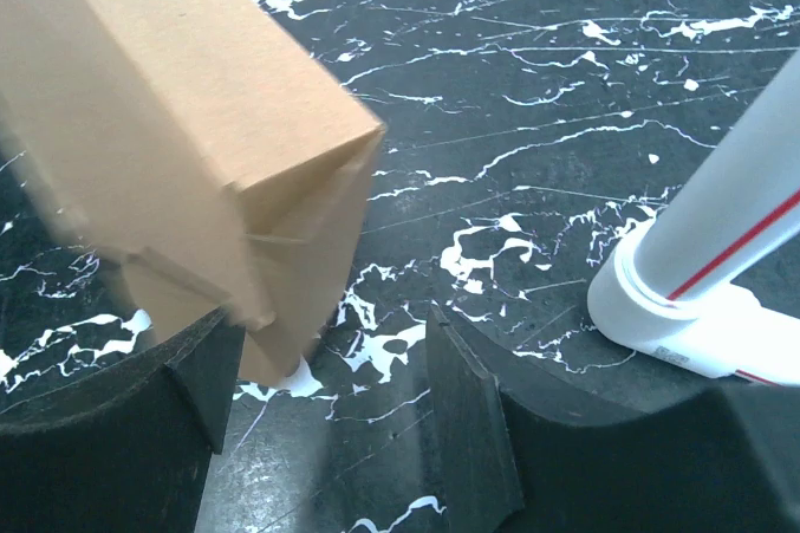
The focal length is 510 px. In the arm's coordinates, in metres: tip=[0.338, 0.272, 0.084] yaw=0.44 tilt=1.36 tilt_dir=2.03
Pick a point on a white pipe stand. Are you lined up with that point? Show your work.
White pipe stand: at (775, 177)
Going straight down, the gripper lands at: (354, 372)
Error right in the picture ~ 0.095 m
Error up in the picture ~ 0.005 m
Picture right, in the arm's axes = (cos(yaw), sin(yaw)) = (cos(0.44), sin(0.44)) = (0.905, 0.426)
Picture up, in the arm's axes = (-sin(yaw), cos(yaw)) = (-0.426, 0.905)
Move = error right * picture right + error up * picture up = 0.095 * (0.905, 0.426) + 0.005 * (-0.426, 0.905) = (0.084, 0.045) m
Goal = tip + move = (0.338, 0.272) + (0.084, 0.045) = (0.422, 0.317) m
Distance to move = sqrt(0.084**2 + 0.045**2) = 0.095 m
Lined up (within 0.02 m)? 0.095 >= 0.02, so no
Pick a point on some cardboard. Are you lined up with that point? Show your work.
Cardboard: at (199, 140)
Going straight down, the gripper lands at: (354, 372)
Error right in the picture ~ -0.033 m
Error up in the picture ~ 0.041 m
Picture right, in the arm's axes = (cos(yaw), sin(yaw)) = (cos(0.44), sin(0.44)) = (0.905, 0.426)
Picture up, in the arm's axes = (-sin(yaw), cos(yaw)) = (-0.426, 0.905)
Move = error right * picture right + error up * picture up = -0.033 * (0.905, 0.426) + 0.041 * (-0.426, 0.905) = (-0.047, 0.023) m
Goal = tip + move = (0.338, 0.272) + (-0.047, 0.023) = (0.291, 0.295) m
Distance to move = sqrt((-0.047)**2 + 0.023**2) = 0.052 m
Lined up (within 0.02 m)? 0.052 >= 0.02, so no
